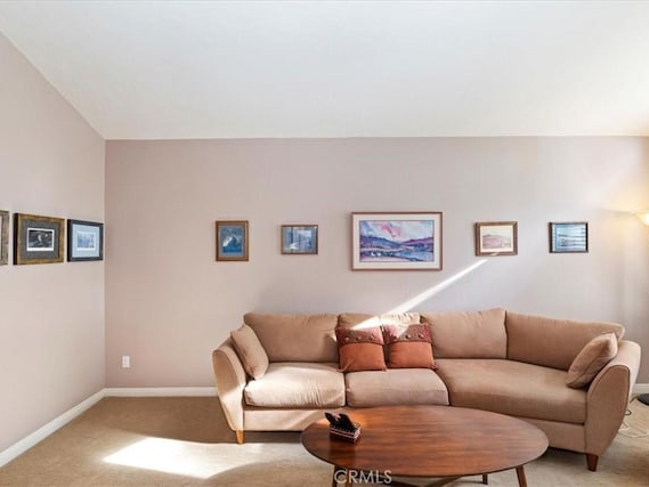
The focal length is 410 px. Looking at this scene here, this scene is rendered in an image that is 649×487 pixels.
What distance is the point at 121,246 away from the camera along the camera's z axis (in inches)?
162

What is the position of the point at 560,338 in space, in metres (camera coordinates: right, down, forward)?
(1.98, 0.80, 3.44)

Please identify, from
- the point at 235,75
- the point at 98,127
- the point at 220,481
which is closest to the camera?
the point at 220,481

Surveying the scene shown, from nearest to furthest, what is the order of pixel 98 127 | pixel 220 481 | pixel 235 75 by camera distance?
1. pixel 220 481
2. pixel 235 75
3. pixel 98 127

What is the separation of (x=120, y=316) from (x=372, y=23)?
3.56 metres

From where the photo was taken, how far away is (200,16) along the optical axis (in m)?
2.71

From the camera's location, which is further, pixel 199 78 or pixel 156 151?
pixel 156 151

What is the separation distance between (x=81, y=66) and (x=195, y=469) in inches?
123

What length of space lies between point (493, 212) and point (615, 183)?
1.27m

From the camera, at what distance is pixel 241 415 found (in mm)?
3026

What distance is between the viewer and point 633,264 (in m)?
4.15

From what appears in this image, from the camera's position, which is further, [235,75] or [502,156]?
[502,156]

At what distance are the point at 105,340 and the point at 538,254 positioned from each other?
177 inches

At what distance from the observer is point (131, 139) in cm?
412

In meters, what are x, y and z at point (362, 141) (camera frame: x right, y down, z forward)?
(0.38, -1.04, 4.17)

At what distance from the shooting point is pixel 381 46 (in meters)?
3.01

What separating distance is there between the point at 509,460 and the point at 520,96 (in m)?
2.92

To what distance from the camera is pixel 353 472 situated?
7.40ft

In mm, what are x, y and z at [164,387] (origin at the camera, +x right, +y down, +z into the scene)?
(-1630, 1465, 4115)

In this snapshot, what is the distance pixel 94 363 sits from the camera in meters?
3.94

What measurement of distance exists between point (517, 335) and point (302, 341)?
193cm

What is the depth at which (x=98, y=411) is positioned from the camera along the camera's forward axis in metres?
3.72
